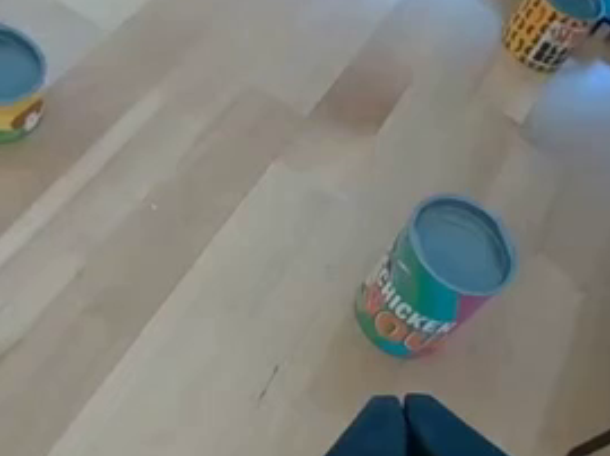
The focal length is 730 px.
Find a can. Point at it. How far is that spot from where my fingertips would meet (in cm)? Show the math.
Where the fingertips would meet: at (395, 427), depth ≈ 11.0 cm
Can: at (443, 269), depth ≈ 39.2 cm
Forward = object depth − fingertip depth = 39.2 − 11.0 = 28.2 cm
Right of the fingertips ≈ 5.2 cm
Down from the fingertips ≈ -3.5 cm
Distance = √(forward² + right² + down²) = √(28.2² + 5.2² + (-3.5)²) = 28.9 cm
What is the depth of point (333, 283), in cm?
46.2
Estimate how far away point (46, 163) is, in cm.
43.3
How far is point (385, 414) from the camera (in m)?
0.097
